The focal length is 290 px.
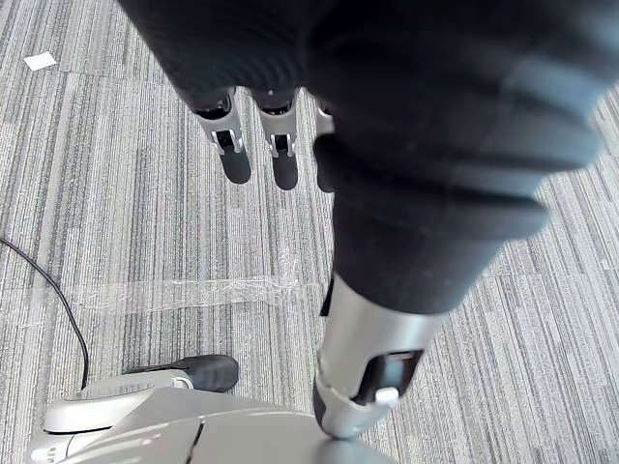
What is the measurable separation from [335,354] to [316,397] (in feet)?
0.089

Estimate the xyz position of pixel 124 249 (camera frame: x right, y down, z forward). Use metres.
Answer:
(-0.352, 0.017, 0.533)

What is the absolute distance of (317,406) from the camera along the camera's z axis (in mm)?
95

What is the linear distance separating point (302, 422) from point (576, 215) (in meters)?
1.359

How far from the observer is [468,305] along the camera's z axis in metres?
0.751

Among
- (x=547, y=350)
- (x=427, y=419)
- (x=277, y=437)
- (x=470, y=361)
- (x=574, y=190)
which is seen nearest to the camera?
(x=277, y=437)

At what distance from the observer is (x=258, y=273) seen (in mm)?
591

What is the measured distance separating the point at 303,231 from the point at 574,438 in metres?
0.886

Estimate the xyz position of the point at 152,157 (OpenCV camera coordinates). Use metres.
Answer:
(-0.334, -0.168, 0.591)

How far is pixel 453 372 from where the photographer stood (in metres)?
0.675

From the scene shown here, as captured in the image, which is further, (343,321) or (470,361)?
(470,361)

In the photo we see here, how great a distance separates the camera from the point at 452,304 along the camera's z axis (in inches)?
2.38

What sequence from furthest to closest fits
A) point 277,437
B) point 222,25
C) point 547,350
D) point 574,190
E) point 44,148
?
point 574,190 > point 547,350 > point 44,148 > point 277,437 > point 222,25

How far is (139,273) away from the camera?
530 mm

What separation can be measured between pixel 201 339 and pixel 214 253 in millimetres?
160

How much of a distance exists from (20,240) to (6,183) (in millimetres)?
109

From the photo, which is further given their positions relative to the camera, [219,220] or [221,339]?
[219,220]

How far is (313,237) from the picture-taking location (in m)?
0.650

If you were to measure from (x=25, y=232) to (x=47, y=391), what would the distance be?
0.264m

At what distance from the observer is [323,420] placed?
0.311ft

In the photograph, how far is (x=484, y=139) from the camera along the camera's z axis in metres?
0.042

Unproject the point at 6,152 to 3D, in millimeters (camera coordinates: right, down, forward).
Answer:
(-559, -158, 518)
